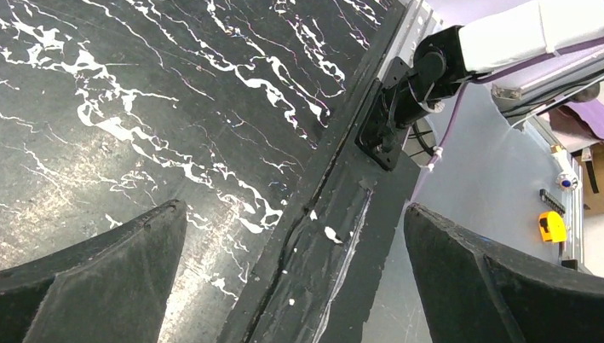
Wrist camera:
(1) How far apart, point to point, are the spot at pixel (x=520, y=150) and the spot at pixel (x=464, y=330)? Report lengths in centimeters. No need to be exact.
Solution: 77 cm
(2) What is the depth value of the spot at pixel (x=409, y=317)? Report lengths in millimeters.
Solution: 455 mm
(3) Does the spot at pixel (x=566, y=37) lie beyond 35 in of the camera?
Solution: no
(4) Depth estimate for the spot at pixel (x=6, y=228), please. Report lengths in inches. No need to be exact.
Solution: 11 in
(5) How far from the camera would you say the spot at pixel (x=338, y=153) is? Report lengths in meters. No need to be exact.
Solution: 0.47 m
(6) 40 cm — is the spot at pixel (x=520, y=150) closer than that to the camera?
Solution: no
